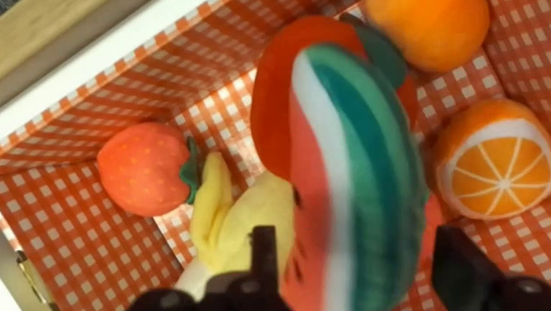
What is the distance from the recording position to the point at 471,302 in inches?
5.44

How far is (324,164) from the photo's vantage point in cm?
16.8

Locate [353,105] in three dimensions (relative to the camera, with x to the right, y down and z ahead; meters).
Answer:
(0.024, -0.016, 0.166)

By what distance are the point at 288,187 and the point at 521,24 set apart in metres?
0.13

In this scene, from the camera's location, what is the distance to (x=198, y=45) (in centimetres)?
22.8

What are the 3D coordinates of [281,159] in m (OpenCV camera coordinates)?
(0.003, 0.002, 0.245)

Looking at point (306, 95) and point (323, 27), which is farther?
point (323, 27)

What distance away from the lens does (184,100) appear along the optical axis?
0.976 ft

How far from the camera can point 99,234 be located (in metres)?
0.29

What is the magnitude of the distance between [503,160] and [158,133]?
0.17 m

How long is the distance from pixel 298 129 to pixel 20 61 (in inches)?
4.24

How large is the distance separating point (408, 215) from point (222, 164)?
0.15 metres

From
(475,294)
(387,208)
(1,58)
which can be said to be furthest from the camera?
(1,58)

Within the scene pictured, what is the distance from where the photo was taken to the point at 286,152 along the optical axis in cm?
24.0

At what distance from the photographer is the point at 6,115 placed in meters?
0.23

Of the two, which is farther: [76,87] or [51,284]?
[51,284]

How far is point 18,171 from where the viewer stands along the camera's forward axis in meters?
0.26
